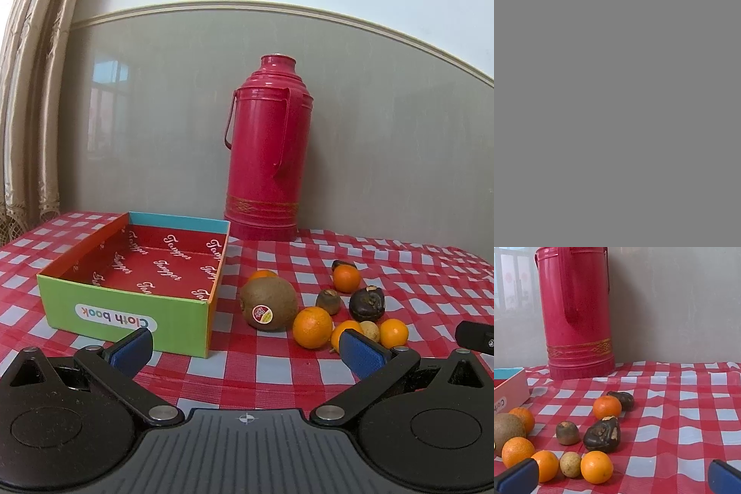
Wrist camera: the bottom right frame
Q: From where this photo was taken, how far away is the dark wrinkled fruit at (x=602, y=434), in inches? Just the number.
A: 11.6
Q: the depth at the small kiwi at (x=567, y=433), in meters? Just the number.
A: 0.313
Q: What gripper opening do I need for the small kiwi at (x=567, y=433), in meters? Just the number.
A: 0.030
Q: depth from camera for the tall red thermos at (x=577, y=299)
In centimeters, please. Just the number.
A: 46.1
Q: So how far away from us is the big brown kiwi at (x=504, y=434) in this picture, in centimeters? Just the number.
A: 28.5
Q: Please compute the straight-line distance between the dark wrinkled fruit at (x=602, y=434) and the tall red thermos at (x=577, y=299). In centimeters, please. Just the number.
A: 28.9
